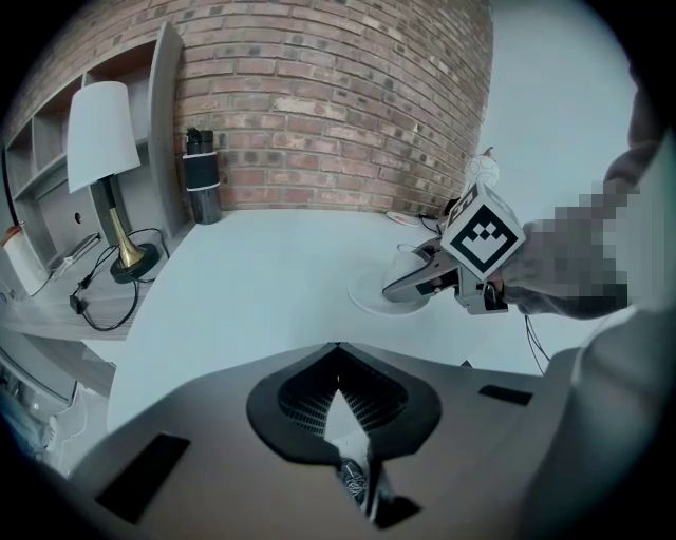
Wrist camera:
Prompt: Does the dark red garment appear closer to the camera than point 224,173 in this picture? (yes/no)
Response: I don't see a dark red garment.

